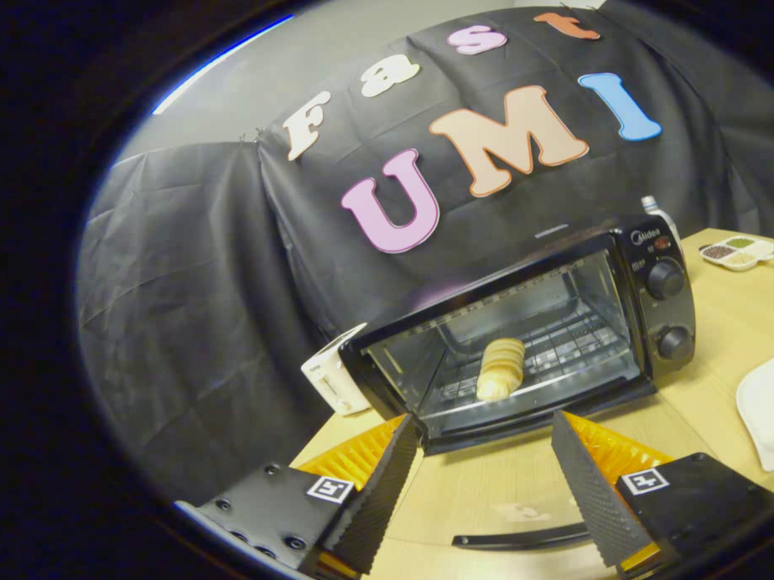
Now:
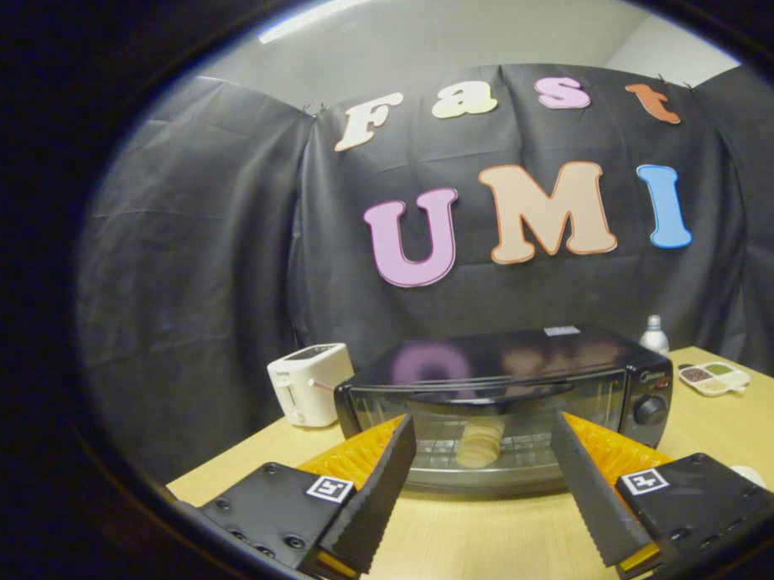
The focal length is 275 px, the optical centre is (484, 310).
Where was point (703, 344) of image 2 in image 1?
[718, 225]
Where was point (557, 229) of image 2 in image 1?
[524, 150]
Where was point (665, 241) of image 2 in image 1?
[635, 134]
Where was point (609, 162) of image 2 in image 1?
[548, 81]
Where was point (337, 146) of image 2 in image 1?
[289, 155]
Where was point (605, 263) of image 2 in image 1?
[584, 167]
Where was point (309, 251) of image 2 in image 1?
[307, 253]
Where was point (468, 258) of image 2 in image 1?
[451, 203]
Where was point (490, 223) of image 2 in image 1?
[459, 165]
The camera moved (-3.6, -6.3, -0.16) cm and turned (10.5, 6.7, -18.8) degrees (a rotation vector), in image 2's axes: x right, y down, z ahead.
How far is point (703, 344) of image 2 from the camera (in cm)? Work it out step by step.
Match in image 1: (718, 225)
Lens distortion: too large to triangulate
Estimated depth ≈ 68.8 cm
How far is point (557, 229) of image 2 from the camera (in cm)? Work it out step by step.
Match in image 1: (524, 150)
Lens distortion: too large to triangulate
Estimated depth ≈ 68.6 cm
